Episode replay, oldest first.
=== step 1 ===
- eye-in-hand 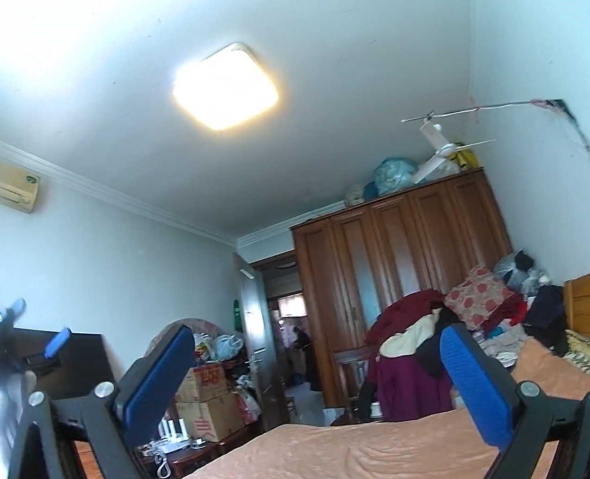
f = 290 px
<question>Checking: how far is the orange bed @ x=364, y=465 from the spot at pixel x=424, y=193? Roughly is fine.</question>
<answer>229 cm</answer>
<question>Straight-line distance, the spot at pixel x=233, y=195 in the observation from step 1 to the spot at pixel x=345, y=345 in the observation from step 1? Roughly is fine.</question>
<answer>178 cm</answer>
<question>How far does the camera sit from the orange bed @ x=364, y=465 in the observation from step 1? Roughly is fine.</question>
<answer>96 cm</answer>
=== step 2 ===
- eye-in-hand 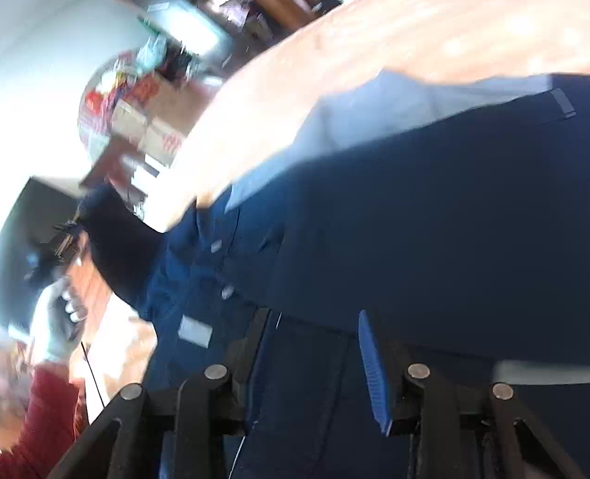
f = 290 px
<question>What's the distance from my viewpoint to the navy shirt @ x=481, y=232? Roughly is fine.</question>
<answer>15 cm</answer>
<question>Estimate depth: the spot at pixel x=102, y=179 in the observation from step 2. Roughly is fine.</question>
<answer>156 cm</answer>
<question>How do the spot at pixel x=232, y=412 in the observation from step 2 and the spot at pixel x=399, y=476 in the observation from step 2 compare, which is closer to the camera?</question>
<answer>the spot at pixel x=232, y=412 in the observation from step 2</answer>
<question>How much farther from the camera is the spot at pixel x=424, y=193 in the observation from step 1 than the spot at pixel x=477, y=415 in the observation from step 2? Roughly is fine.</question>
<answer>245 cm</answer>
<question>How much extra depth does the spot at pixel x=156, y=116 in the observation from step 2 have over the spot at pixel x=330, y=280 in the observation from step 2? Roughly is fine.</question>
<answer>134 cm</answer>
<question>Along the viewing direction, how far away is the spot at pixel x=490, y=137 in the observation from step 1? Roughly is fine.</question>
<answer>185 cm</answer>
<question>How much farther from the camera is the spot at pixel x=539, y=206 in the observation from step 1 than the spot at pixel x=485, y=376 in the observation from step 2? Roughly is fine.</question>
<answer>128 cm</answer>
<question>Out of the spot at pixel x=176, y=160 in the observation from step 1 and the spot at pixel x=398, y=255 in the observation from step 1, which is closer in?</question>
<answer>the spot at pixel x=176, y=160 in the observation from step 1</answer>
